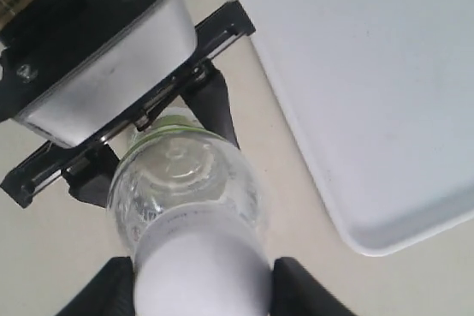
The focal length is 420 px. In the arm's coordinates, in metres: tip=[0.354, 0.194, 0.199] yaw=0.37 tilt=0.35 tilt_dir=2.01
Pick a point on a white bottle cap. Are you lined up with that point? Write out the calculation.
White bottle cap: pixel (200, 292)
Where the gripper would land: (202, 211)
Error right in the image ≈ -0.001 m
Error up in the image ≈ 0.007 m, ignoring height (the point only appears below the landing spot because of the viewpoint)
Image right, in the arm's axes = (cos(yaw), sin(yaw)) = (cos(0.37), sin(0.37)) = (0.932, 0.362)
Image up, in the arm's axes = (-sin(yaw), cos(yaw)) = (-0.362, 0.932)
Move = error right · image right + error up · image up = -0.001 · (0.932, 0.362) + 0.007 · (-0.362, 0.932) = (-0.003, 0.006) m
Target = tip + move = (0.354, 0.194) + (-0.003, 0.006) = (0.351, 0.200) m
Length of the move = √((-0.003)² + 0.006²) = 0.007 m
Lined up (within 0.02 m)? 0.007 < 0.02, so yes
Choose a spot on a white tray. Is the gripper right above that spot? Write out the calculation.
White tray: pixel (371, 95)
Where the gripper would land: (202, 211)
Error right in the image ≈ 0.135 m
Error up in the image ≈ 0.098 m
Image right, in the arm's axes = (cos(yaw), sin(yaw)) = (cos(0.37), sin(0.37)) = (0.932, 0.362)
Image up, in the arm's axes = (-sin(yaw), cos(yaw)) = (-0.362, 0.932)
Move = error right · image right + error up · image up = 0.135 · (0.932, 0.362) + 0.098 · (-0.362, 0.932) = (0.090, 0.140) m
Target = tip + move = (0.354, 0.194) + (0.090, 0.140) = (0.444, 0.334) m
Length of the move = √(0.090² + 0.140²) = 0.166 m
Lined up (within 0.02 m)? 0.166 ≥ 0.02, so no
